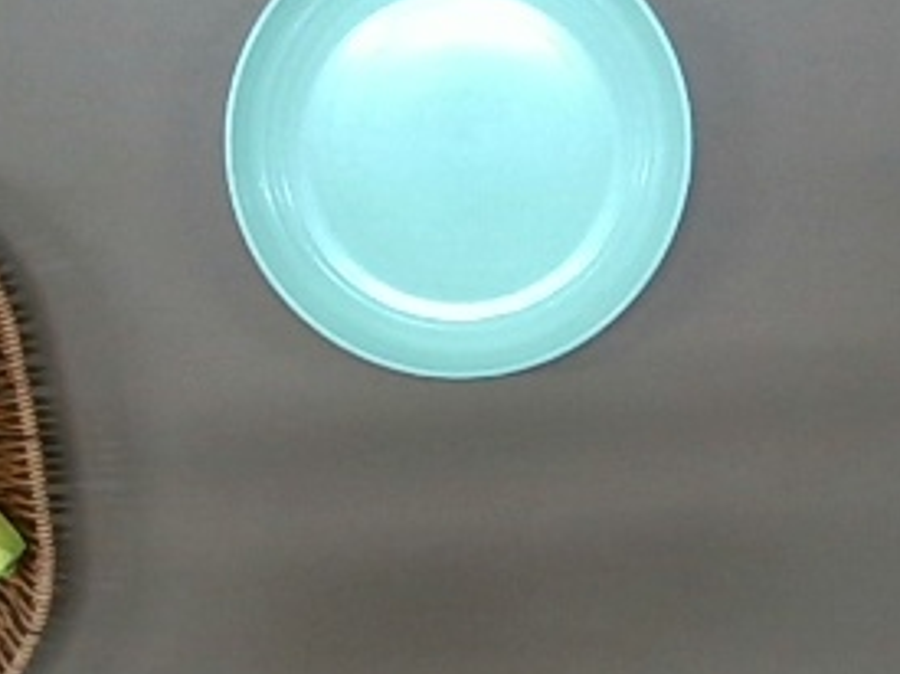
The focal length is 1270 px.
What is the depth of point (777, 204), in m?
0.56
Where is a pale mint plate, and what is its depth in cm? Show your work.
Position in the image: (459, 103)
Edge pixels: (227, 143), (688, 143)
Size in the image = 688 - 227 = 461 px
Real size: about 19.6 cm
Distance = focal length * real size / size in the image = 1270 * 19.6 / 461 = 54.0 cm
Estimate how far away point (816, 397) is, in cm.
56.9
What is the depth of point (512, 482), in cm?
58.0
